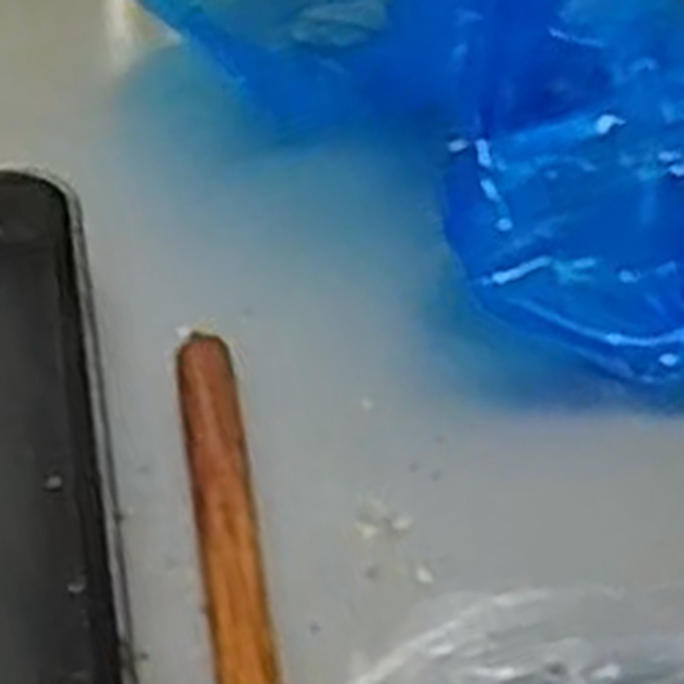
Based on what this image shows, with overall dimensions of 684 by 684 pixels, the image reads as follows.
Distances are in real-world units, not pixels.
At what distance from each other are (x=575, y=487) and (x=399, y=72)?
0.209 m

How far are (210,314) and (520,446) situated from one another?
0.494 feet

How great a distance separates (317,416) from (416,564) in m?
0.081

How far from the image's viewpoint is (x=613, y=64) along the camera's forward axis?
68.9 cm

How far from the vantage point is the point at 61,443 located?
0.674m

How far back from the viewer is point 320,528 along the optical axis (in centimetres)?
66.4

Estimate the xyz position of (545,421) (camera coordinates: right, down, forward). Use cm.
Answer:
(8.6, 3.4, 69.3)

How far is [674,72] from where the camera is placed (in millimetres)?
685

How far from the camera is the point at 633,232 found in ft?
2.244

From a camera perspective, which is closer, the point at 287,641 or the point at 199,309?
the point at 287,641

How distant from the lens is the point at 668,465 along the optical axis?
701 millimetres

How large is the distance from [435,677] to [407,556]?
0.099 m

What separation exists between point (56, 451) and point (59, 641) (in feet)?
0.276

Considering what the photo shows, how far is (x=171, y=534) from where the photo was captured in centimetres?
66.1

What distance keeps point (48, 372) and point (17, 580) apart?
0.314 feet

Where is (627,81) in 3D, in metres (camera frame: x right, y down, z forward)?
(0.120, -0.109, 0.690)

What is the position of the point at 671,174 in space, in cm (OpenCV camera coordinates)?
(13.6, -6.9, 67.6)

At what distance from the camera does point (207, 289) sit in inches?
29.03

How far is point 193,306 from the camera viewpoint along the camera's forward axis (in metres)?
0.735
